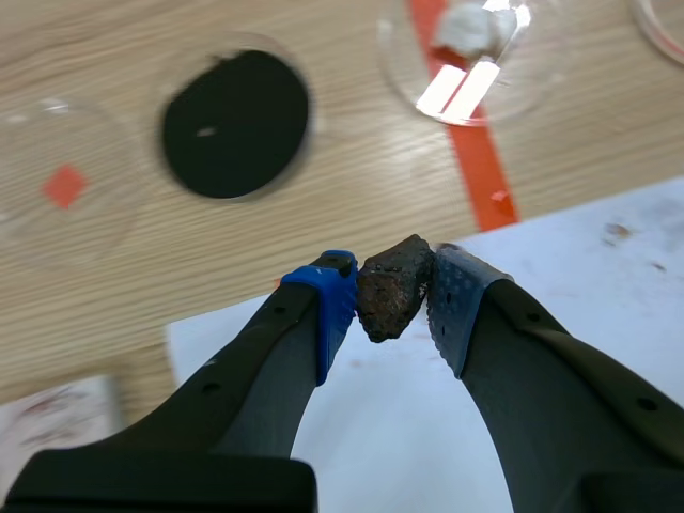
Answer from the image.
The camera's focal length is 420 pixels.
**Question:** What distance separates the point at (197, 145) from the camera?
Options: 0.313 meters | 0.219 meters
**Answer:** 0.219 meters

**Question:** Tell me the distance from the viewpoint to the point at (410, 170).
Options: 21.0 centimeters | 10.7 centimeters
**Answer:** 21.0 centimeters

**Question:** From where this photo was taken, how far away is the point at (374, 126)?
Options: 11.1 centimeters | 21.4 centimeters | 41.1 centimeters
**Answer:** 21.4 centimeters

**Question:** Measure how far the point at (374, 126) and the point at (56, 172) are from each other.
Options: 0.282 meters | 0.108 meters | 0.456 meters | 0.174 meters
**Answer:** 0.174 meters

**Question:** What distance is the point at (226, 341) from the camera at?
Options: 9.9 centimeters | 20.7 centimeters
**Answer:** 20.7 centimeters

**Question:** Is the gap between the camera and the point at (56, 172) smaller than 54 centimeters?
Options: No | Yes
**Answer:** Yes

